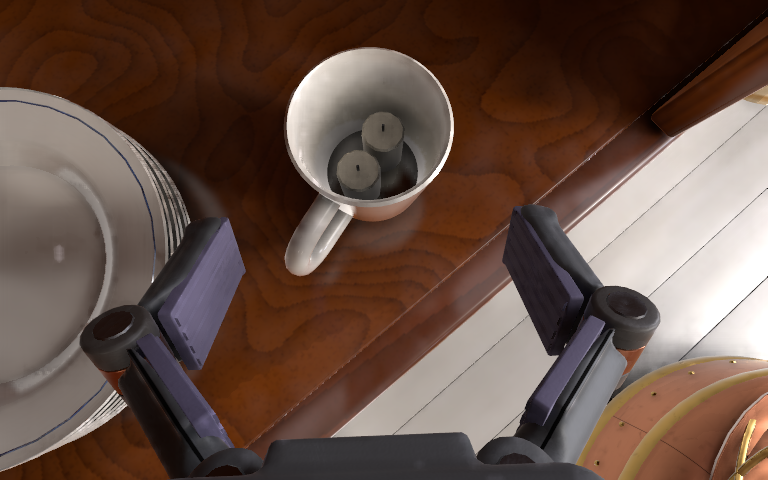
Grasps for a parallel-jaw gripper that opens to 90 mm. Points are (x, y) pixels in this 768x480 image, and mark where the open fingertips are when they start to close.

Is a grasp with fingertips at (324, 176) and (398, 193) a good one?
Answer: No

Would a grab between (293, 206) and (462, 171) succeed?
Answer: Yes

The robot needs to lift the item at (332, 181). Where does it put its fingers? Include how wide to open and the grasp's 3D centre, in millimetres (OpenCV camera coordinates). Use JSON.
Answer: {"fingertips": [[291, 174], [451, 162]], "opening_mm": 90, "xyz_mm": [-7, -40, 212]}

